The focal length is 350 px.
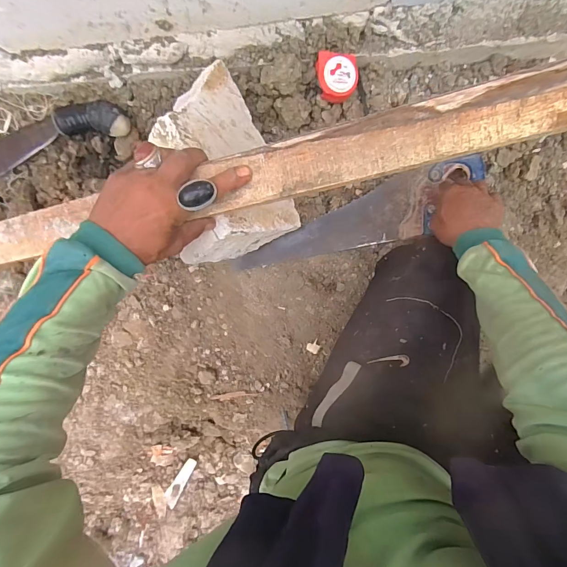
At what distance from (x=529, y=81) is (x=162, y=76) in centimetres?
55.5

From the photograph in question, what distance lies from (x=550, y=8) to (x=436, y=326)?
1.562 ft

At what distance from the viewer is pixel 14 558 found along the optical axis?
23.9 centimetres

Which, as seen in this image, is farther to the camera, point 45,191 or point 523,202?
point 45,191

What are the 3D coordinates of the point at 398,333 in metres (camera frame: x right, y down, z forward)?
(0.162, 0.071, 0.468)

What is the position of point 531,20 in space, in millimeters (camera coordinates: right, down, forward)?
(359, -377, 495)

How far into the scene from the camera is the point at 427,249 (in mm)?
522

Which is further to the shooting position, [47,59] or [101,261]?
[47,59]

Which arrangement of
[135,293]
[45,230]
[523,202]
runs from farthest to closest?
[135,293]
[523,202]
[45,230]

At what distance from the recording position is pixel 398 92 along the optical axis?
579mm

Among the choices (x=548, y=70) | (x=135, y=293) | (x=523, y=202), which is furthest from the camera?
(x=135, y=293)

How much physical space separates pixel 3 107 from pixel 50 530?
72.7 centimetres

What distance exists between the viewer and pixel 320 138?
0.349 m

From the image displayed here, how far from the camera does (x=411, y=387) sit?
43.5 centimetres

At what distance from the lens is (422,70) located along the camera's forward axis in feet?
1.904

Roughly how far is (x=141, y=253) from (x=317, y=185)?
19.4cm

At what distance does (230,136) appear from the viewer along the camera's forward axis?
1.701 ft

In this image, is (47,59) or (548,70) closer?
(548,70)

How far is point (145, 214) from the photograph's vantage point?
0.364 meters

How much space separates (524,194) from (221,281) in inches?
22.94

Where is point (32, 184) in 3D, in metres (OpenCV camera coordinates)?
(-0.470, -0.184, 0.723)

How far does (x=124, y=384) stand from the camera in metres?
0.761

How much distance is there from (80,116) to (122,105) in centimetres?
7.0
